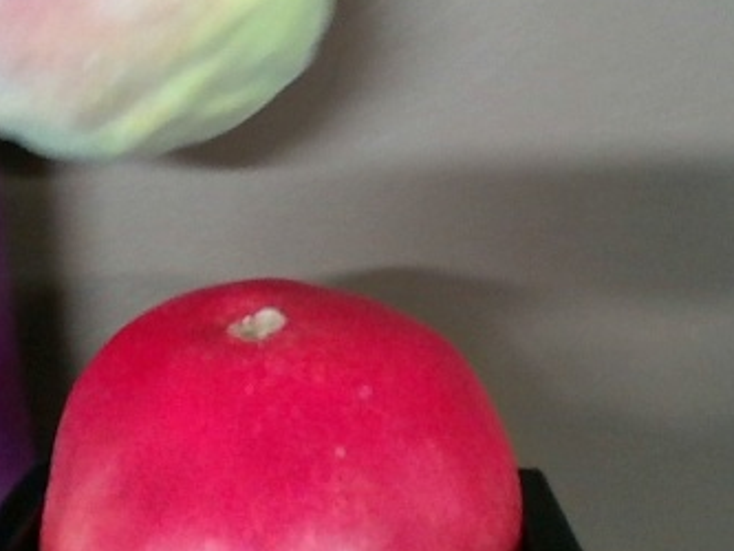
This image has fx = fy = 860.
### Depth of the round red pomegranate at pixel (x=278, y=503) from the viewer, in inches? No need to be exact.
4

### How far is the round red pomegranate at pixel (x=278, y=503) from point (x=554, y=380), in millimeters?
89

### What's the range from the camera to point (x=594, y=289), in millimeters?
181

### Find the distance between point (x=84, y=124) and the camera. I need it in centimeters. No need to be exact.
13

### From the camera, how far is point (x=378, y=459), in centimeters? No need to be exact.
12

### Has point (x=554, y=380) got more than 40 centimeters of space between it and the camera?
No.

